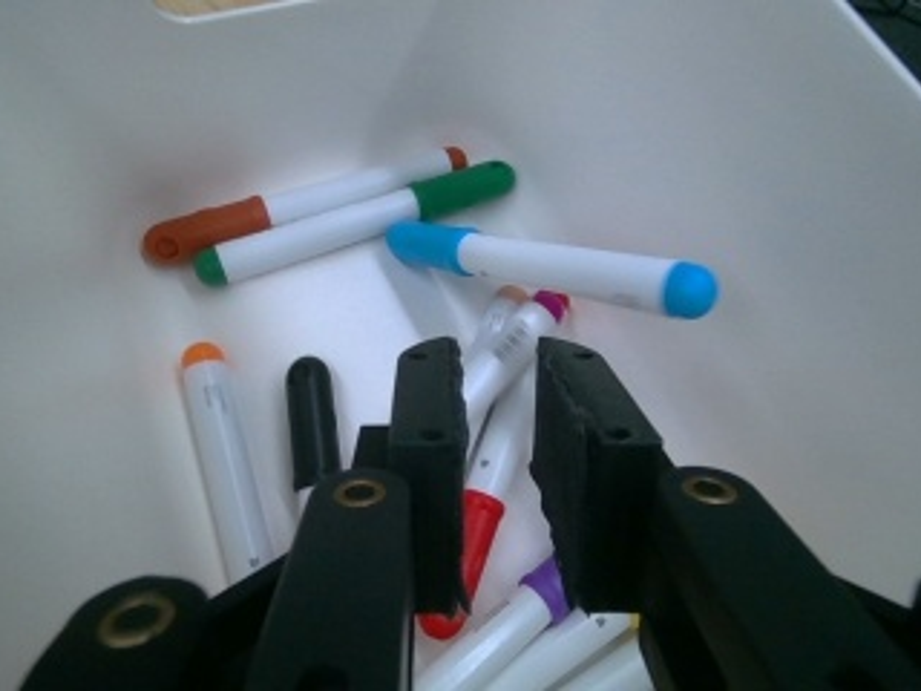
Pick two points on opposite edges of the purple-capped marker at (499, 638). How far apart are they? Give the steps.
Real size: about 1.4 cm
Opposite edges: (484, 622), (515, 656)
Size in pixels = sqrt((515 - 484)^2 + (656 - 622)^2) = 46 px
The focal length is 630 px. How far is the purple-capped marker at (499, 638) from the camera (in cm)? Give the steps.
Depth = focal length * real size / size in pixels = 630 * 1.4 / 46 = 19.2 cm
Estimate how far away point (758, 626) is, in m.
0.05
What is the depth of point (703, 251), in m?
0.20
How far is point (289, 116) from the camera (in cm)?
23.6
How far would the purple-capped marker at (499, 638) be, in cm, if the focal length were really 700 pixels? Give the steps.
Depth = focal length * real size / size in pixels = 700 * 1.4 / 46 = 21.3 cm
